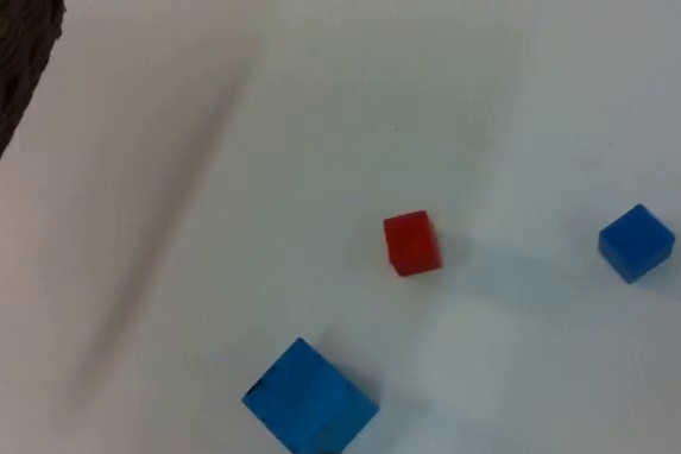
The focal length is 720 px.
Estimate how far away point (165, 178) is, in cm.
54.5
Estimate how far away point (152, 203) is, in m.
0.54
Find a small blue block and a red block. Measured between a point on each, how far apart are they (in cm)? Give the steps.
Small blue block: pixel (302, 398), depth ≈ 39.9 cm
Red block: pixel (410, 234), depth ≈ 44.2 cm
Offset in the image plane ≈ 11.3 cm
Depth offset = 44.2 − 39.9 = 4.3 cm
Straight-line distance = √(offset in the image plane² + depth offset²) = √(11.3² + 4.3²) = 12.1 cm
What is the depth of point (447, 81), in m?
0.51
